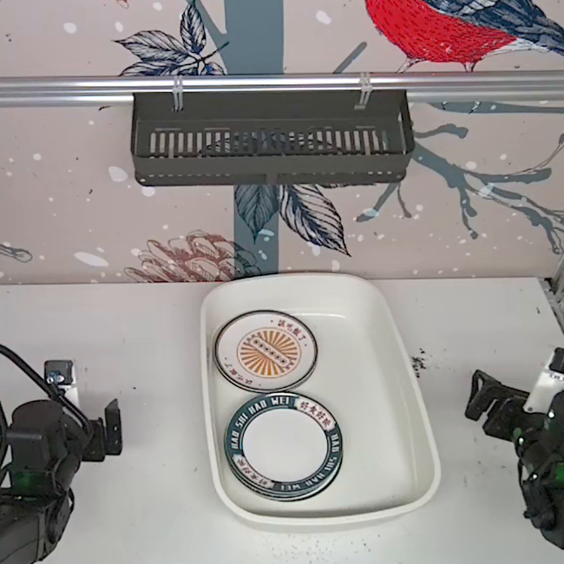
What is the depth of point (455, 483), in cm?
96.7
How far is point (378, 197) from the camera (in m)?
1.138
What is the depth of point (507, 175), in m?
1.097
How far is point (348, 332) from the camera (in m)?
1.148
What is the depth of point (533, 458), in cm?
76.3
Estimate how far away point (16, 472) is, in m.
0.711
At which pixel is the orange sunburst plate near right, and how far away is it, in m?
(257, 350), 1.117 m
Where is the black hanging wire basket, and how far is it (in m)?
(190, 148), 1.074 m
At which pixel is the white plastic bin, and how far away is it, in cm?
(391, 469), 96.7 cm
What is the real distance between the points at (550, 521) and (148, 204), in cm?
79.7
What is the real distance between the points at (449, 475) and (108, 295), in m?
0.710
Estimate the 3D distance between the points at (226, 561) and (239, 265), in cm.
58.1
